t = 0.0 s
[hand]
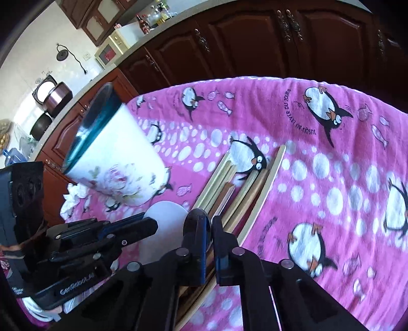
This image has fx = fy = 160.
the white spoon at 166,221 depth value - 0.15 m.
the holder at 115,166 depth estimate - 0.15 m.
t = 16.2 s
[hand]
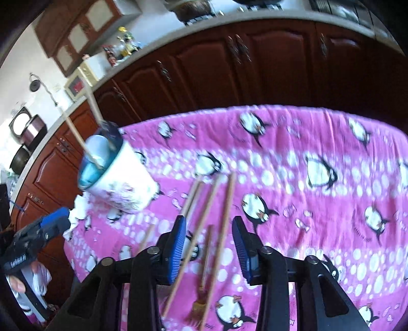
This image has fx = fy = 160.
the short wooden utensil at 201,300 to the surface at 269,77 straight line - 0.88 m.
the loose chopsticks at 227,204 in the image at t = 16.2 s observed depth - 0.22 m.
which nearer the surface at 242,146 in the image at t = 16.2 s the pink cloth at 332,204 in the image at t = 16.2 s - The pink cloth at 332,204 in the image at t = 16.2 s.
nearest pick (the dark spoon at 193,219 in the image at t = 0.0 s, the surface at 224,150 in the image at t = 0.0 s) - The dark spoon at 193,219 in the image at t = 0.0 s.
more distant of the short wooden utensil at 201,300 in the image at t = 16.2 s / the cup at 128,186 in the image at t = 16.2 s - The cup.
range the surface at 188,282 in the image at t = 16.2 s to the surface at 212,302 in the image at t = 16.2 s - 0.04 m.
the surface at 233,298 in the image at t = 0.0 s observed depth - 0.10 m.
